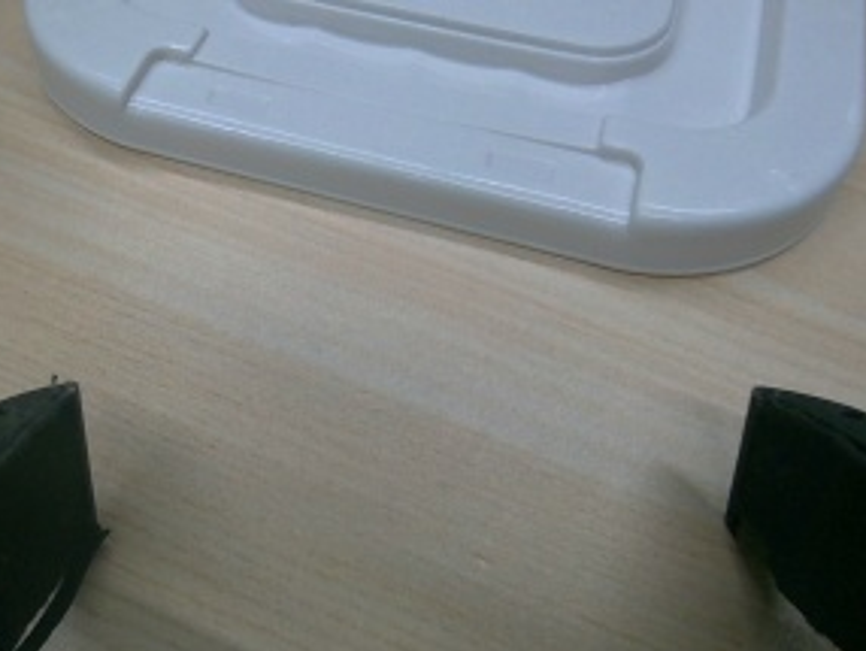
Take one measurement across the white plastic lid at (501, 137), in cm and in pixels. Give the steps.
Actual size ≈ 13.8 cm
Edge pixels: (107, 137), (861, 137)
Size in the image = 861 - 107 = 754 px
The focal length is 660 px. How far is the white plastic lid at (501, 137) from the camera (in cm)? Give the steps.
Distance from the camera = focal length × actual size / size in the image = 660 × 13.8 / 754 = 12.1 cm
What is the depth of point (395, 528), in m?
0.096
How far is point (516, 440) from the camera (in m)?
0.103
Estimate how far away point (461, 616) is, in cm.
9.1
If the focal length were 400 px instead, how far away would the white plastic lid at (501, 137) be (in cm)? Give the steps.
Distance from the camera = focal length × actual size / size in the image = 400 × 13.8 / 754 = 7.3 cm
